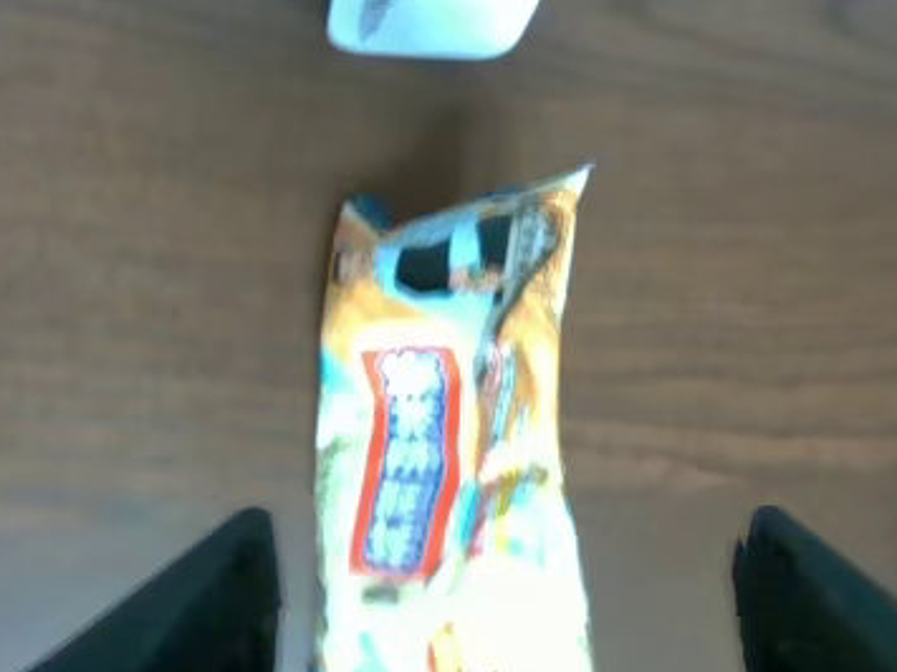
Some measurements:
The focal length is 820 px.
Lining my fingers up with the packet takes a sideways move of 2.1 centimeters left.
